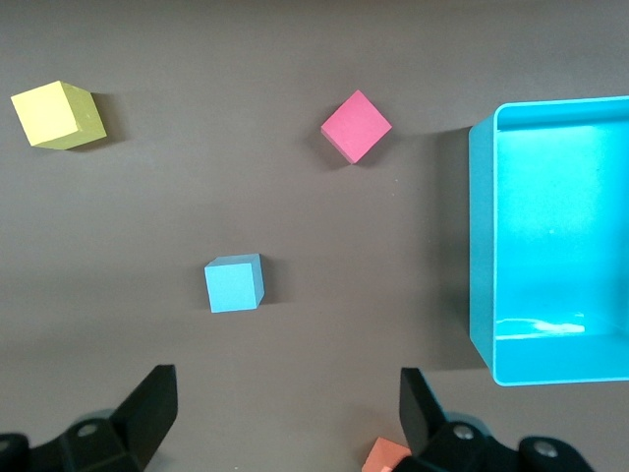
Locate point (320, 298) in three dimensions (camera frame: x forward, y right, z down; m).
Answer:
(0.538, 0.006, 0.086)

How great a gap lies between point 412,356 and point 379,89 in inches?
14.65

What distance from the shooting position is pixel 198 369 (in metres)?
0.559

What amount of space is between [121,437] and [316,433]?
0.522 m

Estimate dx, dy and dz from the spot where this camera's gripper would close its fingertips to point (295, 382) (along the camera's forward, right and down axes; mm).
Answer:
(396, -21, 153)

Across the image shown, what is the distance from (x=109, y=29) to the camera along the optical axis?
19.07 inches

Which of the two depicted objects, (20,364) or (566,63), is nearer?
(566,63)

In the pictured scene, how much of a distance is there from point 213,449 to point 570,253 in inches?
23.42

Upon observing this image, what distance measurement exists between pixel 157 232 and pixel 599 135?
0.603 metres

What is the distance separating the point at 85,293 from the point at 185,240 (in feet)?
0.558

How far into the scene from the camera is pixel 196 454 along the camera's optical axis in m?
0.583

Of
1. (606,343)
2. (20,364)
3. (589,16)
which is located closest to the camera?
(589,16)

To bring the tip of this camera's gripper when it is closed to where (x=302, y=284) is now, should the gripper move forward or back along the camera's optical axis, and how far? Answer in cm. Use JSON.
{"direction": "forward", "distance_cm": 37.1}

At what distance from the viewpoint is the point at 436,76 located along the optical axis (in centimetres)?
48.6

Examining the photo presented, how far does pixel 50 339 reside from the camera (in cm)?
55.6

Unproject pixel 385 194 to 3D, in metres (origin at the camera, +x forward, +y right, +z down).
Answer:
(0.512, 0.092, -0.058)

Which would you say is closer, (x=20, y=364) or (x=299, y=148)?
(x=299, y=148)

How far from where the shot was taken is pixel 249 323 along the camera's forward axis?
0.546 metres

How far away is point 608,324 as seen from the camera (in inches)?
20.93

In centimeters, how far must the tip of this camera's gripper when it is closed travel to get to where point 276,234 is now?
36.9

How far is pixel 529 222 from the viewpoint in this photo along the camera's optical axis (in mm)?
511

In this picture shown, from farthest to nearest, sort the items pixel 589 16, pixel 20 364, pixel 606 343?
pixel 20 364, pixel 606 343, pixel 589 16

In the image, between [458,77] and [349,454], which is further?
[349,454]

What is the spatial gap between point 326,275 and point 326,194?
0.372ft

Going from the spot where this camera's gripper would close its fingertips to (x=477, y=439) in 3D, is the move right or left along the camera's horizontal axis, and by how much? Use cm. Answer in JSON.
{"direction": "right", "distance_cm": 5.4}

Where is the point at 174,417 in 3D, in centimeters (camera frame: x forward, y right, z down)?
(15.0, -5.7, 7.1)

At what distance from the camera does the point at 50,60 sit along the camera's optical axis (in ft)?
1.615
